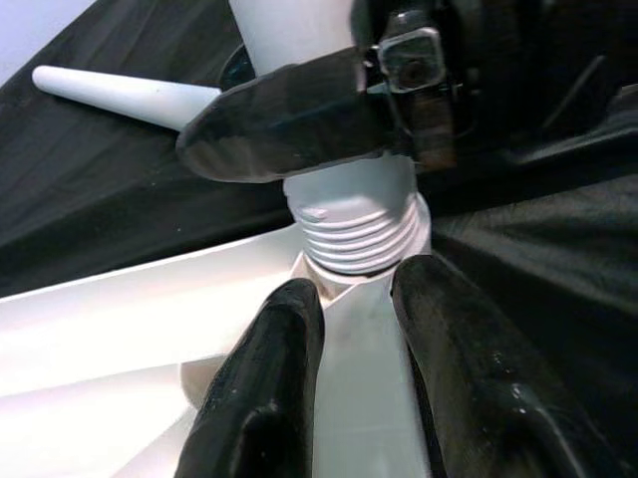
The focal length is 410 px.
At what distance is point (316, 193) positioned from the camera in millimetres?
130

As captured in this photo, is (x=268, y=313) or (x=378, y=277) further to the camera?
(x=378, y=277)

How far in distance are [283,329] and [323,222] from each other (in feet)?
0.224

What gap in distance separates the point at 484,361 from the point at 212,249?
0.161 m

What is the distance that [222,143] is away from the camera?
0.334 feet

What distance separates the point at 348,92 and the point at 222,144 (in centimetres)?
3.7

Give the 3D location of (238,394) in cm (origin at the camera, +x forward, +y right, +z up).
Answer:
(6.1, -1.3, -2.3)

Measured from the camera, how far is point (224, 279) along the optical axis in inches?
8.18

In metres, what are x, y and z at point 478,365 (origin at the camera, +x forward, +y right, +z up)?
(0.061, 0.024, -0.019)

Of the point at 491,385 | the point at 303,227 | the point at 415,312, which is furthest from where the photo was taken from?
the point at 303,227

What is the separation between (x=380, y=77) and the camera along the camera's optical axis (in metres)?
0.079

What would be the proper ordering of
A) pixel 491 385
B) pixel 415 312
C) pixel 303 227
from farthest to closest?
pixel 303 227
pixel 415 312
pixel 491 385

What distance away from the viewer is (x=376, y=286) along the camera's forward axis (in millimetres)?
149

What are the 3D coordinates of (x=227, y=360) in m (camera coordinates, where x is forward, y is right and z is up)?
(0.070, -0.016, -0.021)

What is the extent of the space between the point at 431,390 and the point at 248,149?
6.7 centimetres

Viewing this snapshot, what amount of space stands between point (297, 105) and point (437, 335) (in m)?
0.056

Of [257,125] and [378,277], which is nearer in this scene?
[257,125]

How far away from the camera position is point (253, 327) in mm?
76

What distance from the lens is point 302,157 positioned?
0.097 m

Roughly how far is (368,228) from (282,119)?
57 mm

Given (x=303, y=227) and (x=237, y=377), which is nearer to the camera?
(x=237, y=377)

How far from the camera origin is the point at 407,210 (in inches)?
5.57

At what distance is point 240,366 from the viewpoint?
6.6cm
